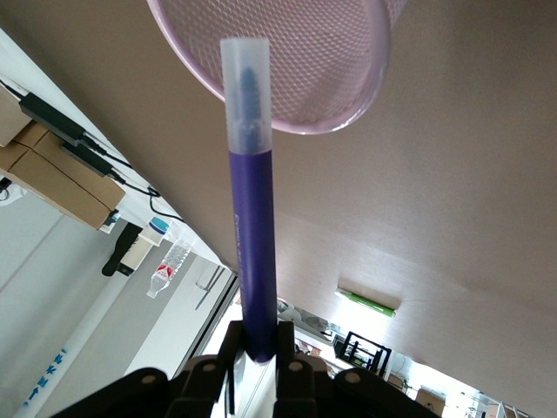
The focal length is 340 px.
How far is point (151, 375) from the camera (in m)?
0.11
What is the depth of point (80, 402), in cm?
9.8
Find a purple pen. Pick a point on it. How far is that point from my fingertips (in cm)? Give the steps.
Where the fingertips would meet: at (260, 340), depth ≈ 16.4 cm
Purple pen: at (252, 226), depth ≈ 12.8 cm
Forward = object depth − fingertip depth = 12.8 − 16.4 = -3.6 cm
Right of the fingertips ≈ 0.0 cm
Down from the fingertips ≈ -5.7 cm
Straight-line distance = √(forward² + right² + down²) = √((-3.6)² + 0.0² + (-5.7)²) = 6.7 cm
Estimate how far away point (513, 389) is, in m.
0.77
